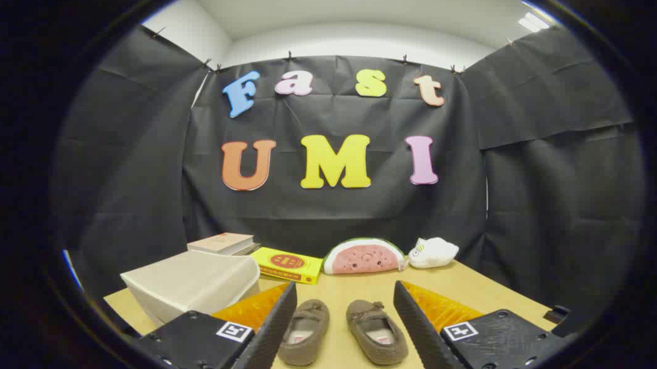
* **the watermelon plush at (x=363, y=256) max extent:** 279 mm.
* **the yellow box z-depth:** 623 mm.
